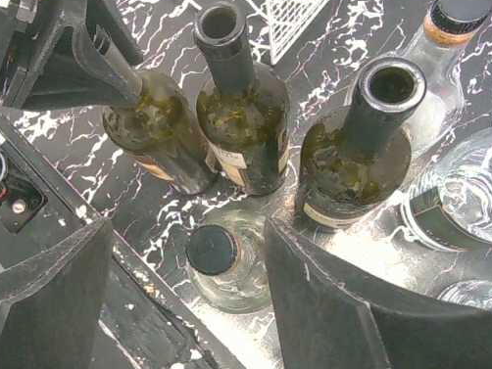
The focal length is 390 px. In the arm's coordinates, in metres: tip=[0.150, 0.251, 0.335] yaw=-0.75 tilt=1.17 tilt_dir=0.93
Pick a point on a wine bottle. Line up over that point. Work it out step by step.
Wine bottle: at (225, 268)
Spot straight below the gripper: (217, 247)
Error right in the picture ≈ 0.005 m
Error up in the picture ≈ -0.011 m
Picture right, in the arm's axes = (cos(yaw), sin(yaw)) = (cos(-0.75), sin(-0.75)) = (0.732, -0.682)
Picture up, in the arm's axes = (-sin(yaw), cos(yaw)) = (0.682, 0.732)
Move = error right · picture right + error up · picture up = 0.005 · (0.732, -0.682) + (-0.011) · (0.682, 0.732) = (-0.004, -0.011) m
Goal = tip + move = (0.150, 0.251) + (-0.004, -0.011) = (0.146, 0.240) m
Distance to move = √((-0.004)² + (-0.011)²) = 0.012 m
Lined up before moving (within 0.02 m)? 0.012 < 0.02, so yes
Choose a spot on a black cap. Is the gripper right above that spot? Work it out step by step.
Black cap: at (463, 6)
Spot straight below the gripper: (217, 247)
Error right in the picture ≈ 0.141 m
Error up in the picture ≈ 0.130 m
Picture right, in the arm's axes = (cos(yaw), sin(yaw)) = (cos(-0.75), sin(-0.75)) = (0.732, -0.682)
Picture up, in the arm's axes = (-sin(yaw), cos(yaw)) = (0.682, 0.732)
Move = error right · picture right + error up · picture up = 0.141 · (0.732, -0.682) + 0.130 · (0.682, 0.732) = (0.192, -0.001) m
Goal = tip + move = (0.150, 0.251) + (0.192, -0.001) = (0.342, 0.250) m
Distance to move = √(0.192² + (-0.001)²) = 0.192 m
Lined up (within 0.02 m)? 0.192 ≥ 0.02, so no
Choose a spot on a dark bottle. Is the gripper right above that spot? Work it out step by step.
Dark bottle: at (158, 131)
Spot straight below the gripper: (217, 247)
Error right in the picture ≈ -0.055 m
Error up in the picture ≈ 0.097 m
Picture right, in the arm's axes = (cos(yaw), sin(yaw)) = (cos(-0.75), sin(-0.75)) = (0.732, -0.682)
Picture up, in the arm's axes = (-sin(yaw), cos(yaw)) = (0.682, 0.732)
Move = error right · picture right + error up · picture up = -0.055 · (0.732, -0.682) + 0.097 · (0.682, 0.732) = (0.026, 0.109) m
Goal = tip + move = (0.150, 0.251) + (0.026, 0.109) = (0.176, 0.360) m
Distance to move = √(0.026² + 0.109²) = 0.112 m
Lined up (within 0.02 m)? 0.112 ≥ 0.02, so no
